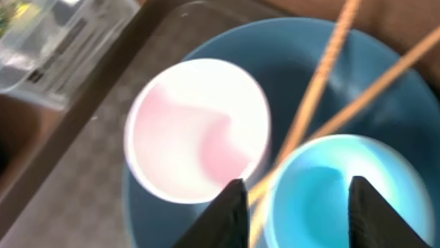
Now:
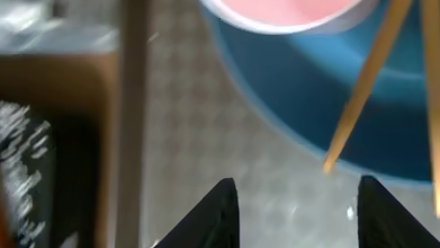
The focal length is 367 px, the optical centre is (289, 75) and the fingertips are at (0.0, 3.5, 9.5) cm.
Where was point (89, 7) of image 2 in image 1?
[59, 81]
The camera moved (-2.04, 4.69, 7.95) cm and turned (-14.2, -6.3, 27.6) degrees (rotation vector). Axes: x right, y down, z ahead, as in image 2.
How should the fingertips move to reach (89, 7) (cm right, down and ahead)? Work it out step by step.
Same point in image 1: (59, 81)
Lens distortion: small
With the camera's turn undone = (59, 81) rotated by (14.2, 6.3, -27.6) degrees = (118, 86)
Disparity in y = 86 - 7 = 79 px
Pixels from centre = 86 - 75 = 11 px
Depth = (focal length * move down - pixels from centre * move ahead) / disparity = (367 * 4.69 - 11 * 7.95) / 79 = (1721.23 - 87.45) / 79 = 1633.78 / 79 = 20.7 cm
Right of the camera = (x - centre x) * depth / focal length = (89 - 289) * 20.7 / 367 = -11.3 cm
Down from the camera = (y - centre y) * depth / focal length = (7 - 75) * 20.7 / 367 = -3.8 cm
From the fingertips = (right, down, depth) - fingertips = (-11.3, -3.8, 20.7) - (0.0, 3.5, 9.5) = (-11.3, -7.3, 11.2) cm
Between the fingers? no
